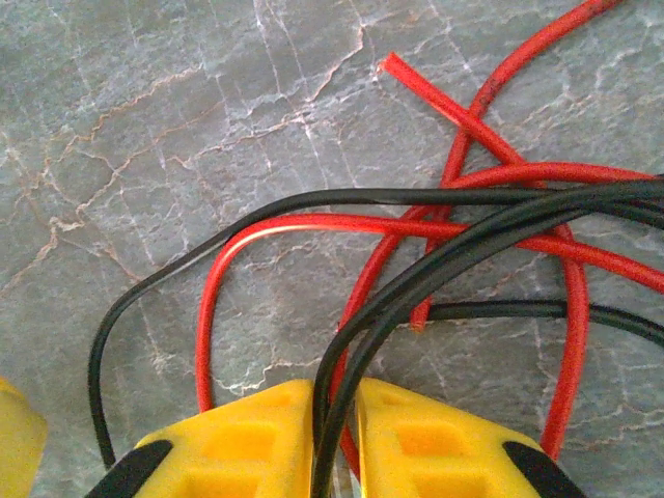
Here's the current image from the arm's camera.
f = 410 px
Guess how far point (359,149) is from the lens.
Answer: about 3.5 in
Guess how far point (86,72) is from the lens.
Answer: about 4.5 in
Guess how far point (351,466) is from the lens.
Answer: about 3.7 in
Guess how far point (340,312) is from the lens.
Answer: about 3.7 in
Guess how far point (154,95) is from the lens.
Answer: about 4.2 in
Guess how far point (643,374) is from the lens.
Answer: about 2.9 in
